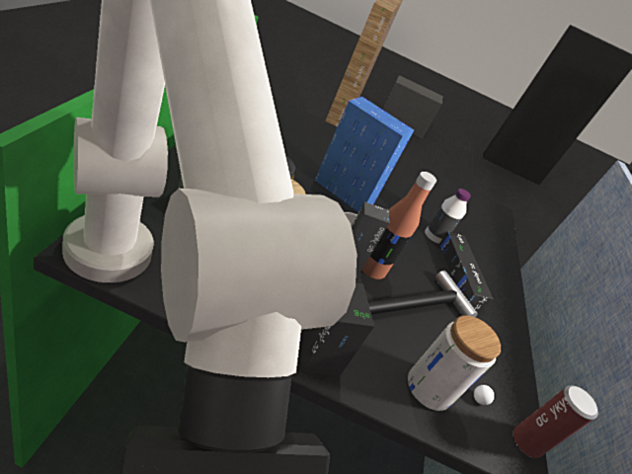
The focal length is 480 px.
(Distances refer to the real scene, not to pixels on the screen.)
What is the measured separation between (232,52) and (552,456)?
3.333 feet

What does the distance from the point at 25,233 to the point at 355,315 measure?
504mm

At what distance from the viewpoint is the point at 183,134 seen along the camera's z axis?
0.323 metres

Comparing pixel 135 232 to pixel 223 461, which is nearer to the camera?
pixel 223 461

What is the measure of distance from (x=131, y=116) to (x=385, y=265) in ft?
1.770

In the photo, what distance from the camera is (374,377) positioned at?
76.1cm

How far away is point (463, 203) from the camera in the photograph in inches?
41.76

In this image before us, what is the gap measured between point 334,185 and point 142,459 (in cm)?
86.6

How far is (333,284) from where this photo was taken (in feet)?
1.015

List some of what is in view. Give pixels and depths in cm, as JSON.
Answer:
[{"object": "jar", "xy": [453, 362], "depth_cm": 68.6}, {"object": "hammer", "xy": [427, 299], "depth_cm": 91.4}, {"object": "box", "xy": [465, 270], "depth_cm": 100.4}]

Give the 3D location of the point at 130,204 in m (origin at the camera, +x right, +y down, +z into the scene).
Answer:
(-0.257, -0.044, 0.663)

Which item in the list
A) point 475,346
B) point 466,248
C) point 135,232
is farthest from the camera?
point 466,248

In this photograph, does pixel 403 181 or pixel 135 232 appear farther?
pixel 403 181

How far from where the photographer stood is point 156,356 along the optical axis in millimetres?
1474

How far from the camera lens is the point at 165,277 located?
0.336 metres

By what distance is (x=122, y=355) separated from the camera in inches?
56.71

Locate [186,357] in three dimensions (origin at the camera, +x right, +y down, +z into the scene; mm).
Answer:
(-84, 78, 309)

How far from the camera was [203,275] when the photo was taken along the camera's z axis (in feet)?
0.874
